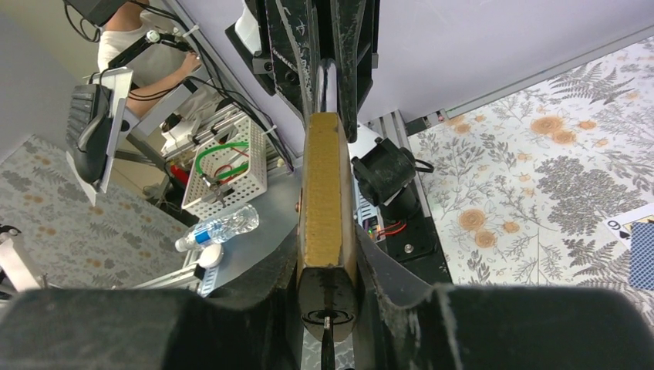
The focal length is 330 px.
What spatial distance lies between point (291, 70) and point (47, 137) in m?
2.355

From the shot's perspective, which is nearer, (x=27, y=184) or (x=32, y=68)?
(x=27, y=184)

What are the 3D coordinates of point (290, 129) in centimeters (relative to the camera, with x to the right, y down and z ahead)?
(-9.7, -14.6, 81.7)

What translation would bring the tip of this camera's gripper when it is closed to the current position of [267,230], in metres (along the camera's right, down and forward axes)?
(-0.138, 0.072, 0.584)

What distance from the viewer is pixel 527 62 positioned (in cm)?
71.6

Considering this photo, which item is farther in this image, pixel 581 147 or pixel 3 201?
pixel 3 201

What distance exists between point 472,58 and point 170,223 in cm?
219.4

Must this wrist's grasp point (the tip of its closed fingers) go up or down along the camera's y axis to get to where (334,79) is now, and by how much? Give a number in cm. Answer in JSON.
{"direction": "up", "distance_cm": 6.5}

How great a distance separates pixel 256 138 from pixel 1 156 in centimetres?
163.9

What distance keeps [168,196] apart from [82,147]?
2367 mm

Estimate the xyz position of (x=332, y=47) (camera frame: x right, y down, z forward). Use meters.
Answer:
(0.001, -0.066, 0.155)

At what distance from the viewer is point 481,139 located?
23.94 inches

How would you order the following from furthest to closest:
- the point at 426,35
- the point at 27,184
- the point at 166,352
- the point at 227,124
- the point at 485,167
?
the point at 27,184
the point at 227,124
the point at 426,35
the point at 485,167
the point at 166,352

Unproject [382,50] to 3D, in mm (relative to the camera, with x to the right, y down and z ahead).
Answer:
(111, -291, 698)

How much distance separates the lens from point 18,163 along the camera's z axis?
1691 millimetres

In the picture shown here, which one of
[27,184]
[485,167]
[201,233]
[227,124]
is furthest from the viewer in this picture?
[27,184]

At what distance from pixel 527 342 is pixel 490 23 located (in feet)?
2.555

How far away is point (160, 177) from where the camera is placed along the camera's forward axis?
288.4 cm

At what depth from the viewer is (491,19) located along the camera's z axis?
2.150 ft

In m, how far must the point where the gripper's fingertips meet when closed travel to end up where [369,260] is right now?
0.054

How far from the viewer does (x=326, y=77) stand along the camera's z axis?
142 millimetres

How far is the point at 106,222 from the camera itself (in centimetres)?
193.4

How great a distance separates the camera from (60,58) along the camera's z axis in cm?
218.8

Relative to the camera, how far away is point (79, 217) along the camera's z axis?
71.50 inches

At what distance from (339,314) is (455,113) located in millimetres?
714

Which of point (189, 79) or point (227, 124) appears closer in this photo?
point (189, 79)

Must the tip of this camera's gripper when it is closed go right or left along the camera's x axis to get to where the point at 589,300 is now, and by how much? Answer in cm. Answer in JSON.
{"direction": "right", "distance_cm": 2.7}
